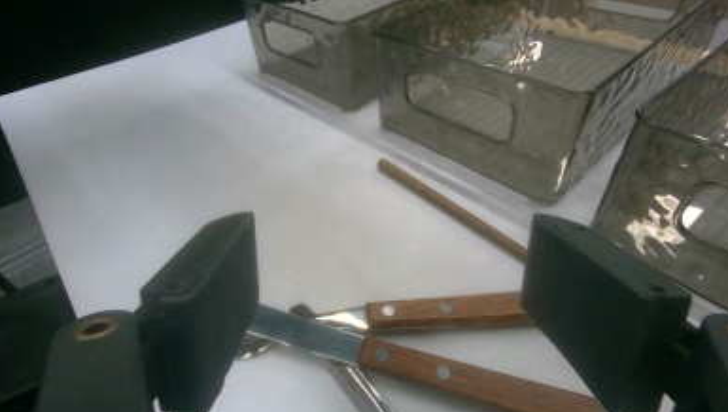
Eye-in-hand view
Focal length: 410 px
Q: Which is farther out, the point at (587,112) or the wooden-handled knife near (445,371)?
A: The point at (587,112) is more distant.
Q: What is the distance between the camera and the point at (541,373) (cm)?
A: That's 18.0 cm.
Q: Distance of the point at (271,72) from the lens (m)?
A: Around 0.418 m.
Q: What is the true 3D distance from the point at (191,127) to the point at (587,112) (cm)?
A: I get 30.4 cm.
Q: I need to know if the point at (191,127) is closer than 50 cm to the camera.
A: yep
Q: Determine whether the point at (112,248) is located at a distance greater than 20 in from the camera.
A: nope
